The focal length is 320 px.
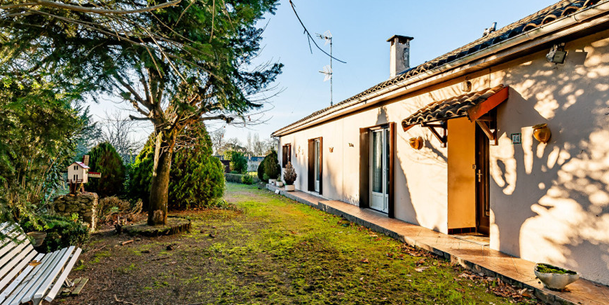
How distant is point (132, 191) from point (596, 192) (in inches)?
413

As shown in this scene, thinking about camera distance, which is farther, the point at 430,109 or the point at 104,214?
the point at 104,214

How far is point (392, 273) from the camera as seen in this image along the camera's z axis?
4498mm

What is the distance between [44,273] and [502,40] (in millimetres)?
6167

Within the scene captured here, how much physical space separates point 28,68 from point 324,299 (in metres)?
4.56

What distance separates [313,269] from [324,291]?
77 cm

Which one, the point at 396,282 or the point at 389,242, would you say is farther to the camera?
the point at 389,242

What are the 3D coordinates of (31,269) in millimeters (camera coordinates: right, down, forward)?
(-2999, 1284, 3526)

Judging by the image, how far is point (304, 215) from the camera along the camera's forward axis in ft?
30.7

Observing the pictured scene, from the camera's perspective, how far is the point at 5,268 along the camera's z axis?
3248 mm

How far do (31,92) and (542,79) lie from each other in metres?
6.19

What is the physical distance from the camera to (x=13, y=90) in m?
3.15

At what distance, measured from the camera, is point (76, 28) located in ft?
13.9

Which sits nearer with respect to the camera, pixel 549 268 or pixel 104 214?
pixel 549 268

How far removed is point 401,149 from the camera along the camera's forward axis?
7.57m

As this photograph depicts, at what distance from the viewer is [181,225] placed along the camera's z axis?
275 inches

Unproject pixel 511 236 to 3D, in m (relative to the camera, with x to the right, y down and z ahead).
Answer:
(3.17, 1.29, 4.82)

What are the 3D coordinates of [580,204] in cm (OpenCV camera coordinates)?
(341, 64, 387)

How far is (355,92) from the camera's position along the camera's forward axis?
9.94 metres

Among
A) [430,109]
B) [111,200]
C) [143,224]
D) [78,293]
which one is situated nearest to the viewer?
[78,293]

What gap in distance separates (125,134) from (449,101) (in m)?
23.7

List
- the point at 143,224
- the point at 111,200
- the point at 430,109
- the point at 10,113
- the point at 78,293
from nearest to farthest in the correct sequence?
the point at 10,113
the point at 78,293
the point at 430,109
the point at 143,224
the point at 111,200

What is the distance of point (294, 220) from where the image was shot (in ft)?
27.9
